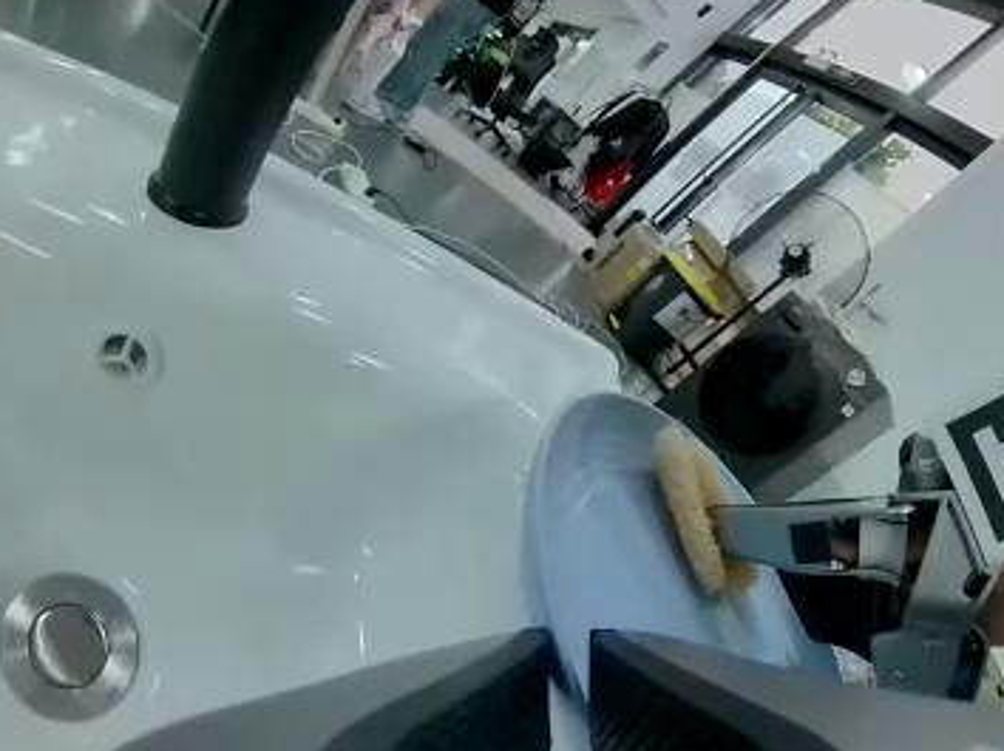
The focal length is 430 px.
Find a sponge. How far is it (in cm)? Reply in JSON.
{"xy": [687, 471], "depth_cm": 22.3}
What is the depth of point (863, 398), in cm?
129.5
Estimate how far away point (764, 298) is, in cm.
238.6
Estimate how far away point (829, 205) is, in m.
2.500
